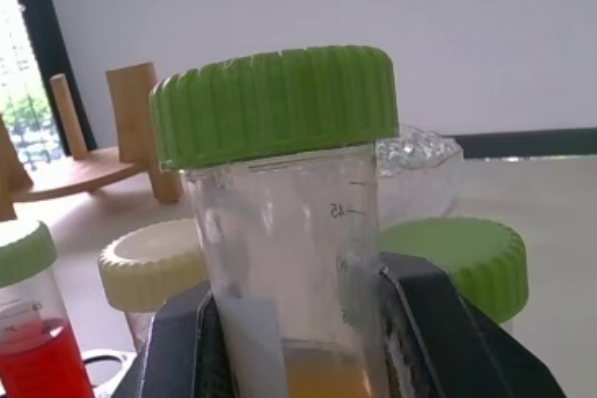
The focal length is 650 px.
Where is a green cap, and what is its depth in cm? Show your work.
Location: (281, 103)
Endpoints: (154, 121), (393, 87)
Size in pixels = sqrt((393 - 154)**2 + (121 - 87)**2) = 241 px
True size ~ 3.0 cm
Depth = focal length * true size / size in pixels = 650 * 3.0 / 241 = 8.1 cm
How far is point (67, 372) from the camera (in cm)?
22.0
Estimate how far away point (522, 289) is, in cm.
11.8
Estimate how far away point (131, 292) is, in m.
0.152
